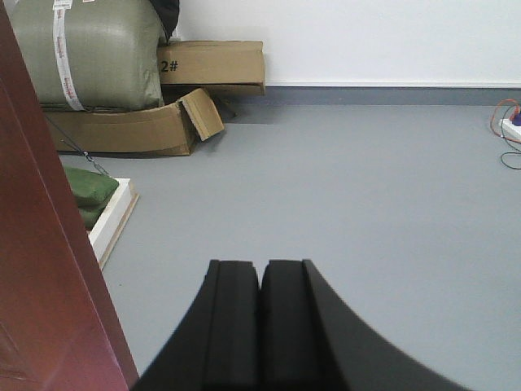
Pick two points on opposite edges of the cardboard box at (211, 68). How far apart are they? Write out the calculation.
Actual size ≈ 26.2 cm
Edges: (211, 93), (212, 42)
Size in pixels = √((212 − 211)² + (93 − 42)²) = 51 px
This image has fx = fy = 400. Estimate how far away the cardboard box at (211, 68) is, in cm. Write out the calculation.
Depth = focal length × actual size / size in pixels = 400 × 26.2 / 51 = 205.5 cm
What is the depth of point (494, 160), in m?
1.821
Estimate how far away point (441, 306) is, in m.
1.201
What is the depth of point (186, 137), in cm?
187.2
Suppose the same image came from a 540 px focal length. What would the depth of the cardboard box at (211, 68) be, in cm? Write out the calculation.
Depth = focal length × actual size / size in pixels = 540 × 26.2 / 51 = 277.4 cm
